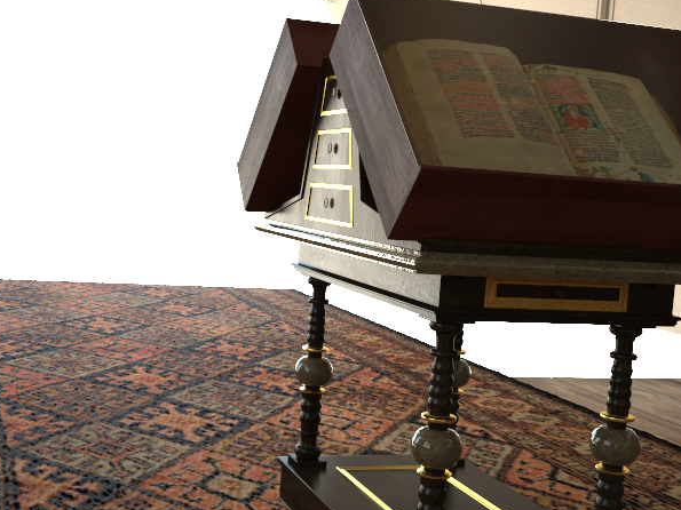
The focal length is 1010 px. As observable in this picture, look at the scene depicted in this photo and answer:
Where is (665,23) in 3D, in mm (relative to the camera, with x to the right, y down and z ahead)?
(3608, -2581, 11570)

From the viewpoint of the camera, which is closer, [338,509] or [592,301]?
[592,301]

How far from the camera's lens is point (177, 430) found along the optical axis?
526 cm

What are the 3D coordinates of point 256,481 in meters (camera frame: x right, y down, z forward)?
(-0.37, 1.01, 4.49)

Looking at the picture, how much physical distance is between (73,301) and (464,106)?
301 inches

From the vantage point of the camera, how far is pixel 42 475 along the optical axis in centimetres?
432

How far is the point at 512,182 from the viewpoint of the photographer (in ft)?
8.93

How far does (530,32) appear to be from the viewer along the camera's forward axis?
325 cm

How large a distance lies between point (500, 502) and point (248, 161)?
5.51 feet

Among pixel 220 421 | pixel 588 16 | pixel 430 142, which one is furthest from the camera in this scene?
pixel 588 16

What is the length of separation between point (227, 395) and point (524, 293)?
11.3 ft

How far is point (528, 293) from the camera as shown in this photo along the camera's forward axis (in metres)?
3.07

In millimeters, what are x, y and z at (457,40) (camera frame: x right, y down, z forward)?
(350, -647, 3092)

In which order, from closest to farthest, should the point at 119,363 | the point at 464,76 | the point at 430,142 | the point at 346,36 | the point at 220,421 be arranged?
the point at 430,142 < the point at 464,76 < the point at 346,36 < the point at 220,421 < the point at 119,363

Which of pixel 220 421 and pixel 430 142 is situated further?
pixel 220 421

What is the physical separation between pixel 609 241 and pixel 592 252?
0.06 meters

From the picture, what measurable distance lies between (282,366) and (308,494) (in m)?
3.37

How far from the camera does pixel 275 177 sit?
13.4ft

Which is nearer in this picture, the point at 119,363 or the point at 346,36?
the point at 346,36

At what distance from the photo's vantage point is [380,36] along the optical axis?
2.99 metres

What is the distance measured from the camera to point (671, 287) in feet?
10.7

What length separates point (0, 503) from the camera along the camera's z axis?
12.8ft

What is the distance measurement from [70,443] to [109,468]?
0.45m
